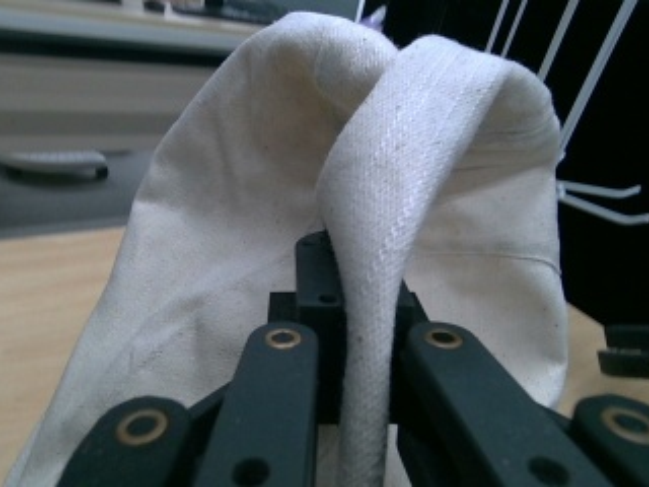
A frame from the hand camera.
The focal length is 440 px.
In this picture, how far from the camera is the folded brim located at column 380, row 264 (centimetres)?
around 8.2 centimetres
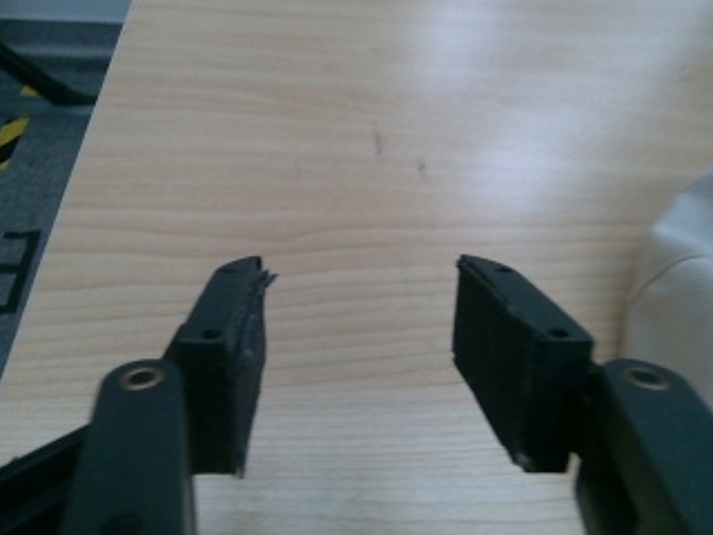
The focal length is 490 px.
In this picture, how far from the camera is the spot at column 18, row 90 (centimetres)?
around 131.3 centimetres
